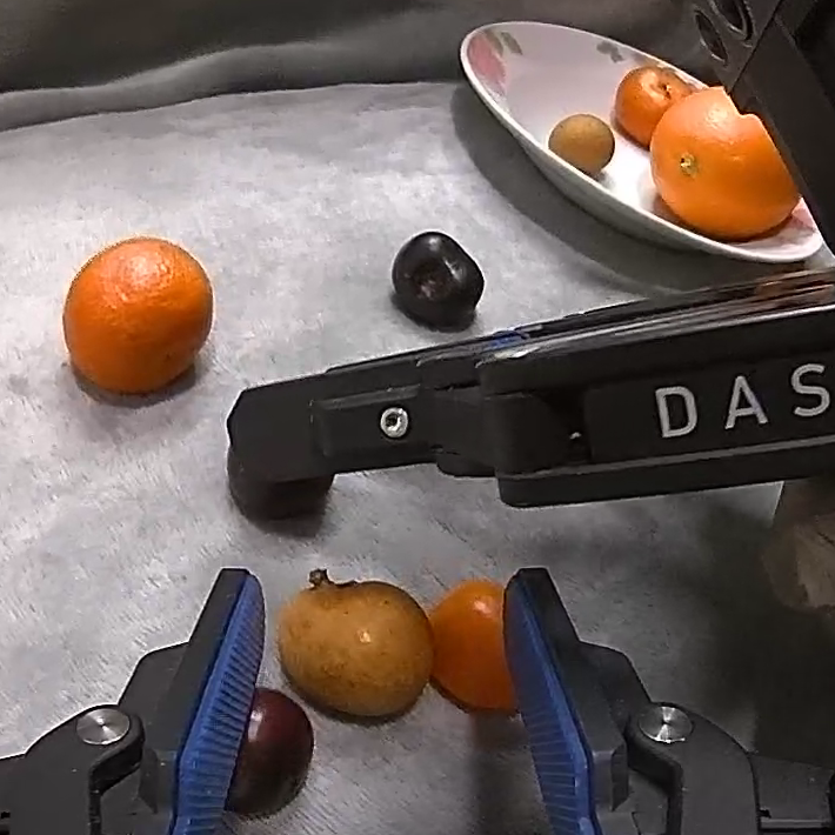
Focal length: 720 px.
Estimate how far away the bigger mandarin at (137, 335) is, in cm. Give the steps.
Physical span ≈ 3.6 cm
Edge pixels: (137, 238), (137, 394)
Span in the image = 394 − 238 = 156 px
Depth = focal length × physical span / span in the image = 720 × 3.6 / 156 = 16.6 cm
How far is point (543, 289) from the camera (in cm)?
23.3
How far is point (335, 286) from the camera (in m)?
0.210
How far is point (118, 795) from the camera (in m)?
0.068
